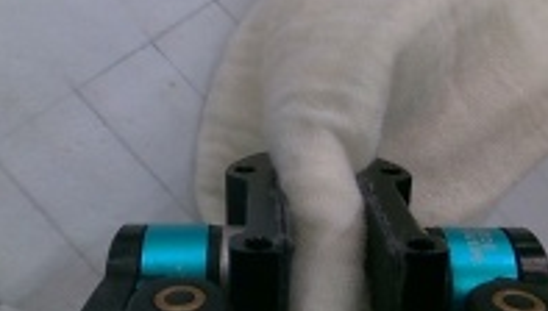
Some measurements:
Q: What is the distance between the camera and the point at 104,20? Roughly is fine.
A: about 5 inches
Q: i need the depth for the cloth at 443,26
Roughly is fine.
A: about 5 inches
Q: Please compare the point at 118,104 and the point at 415,242 and say which is nearer to the camera.
A: the point at 415,242
Q: More than 8 inches between the camera and the point at 4,279? (yes/no)
A: no
Q: Does the gap between the lens and the point at 360,151 exceed 7 inches? (yes/no)
A: no
Q: Compute the norm of the vector from the point at 415,242 to the cloth at 443,26. Roughly is fine.
A: about 3 inches
Q: Nearer to camera: the point at 109,298, or the point at 477,31?
A: the point at 109,298
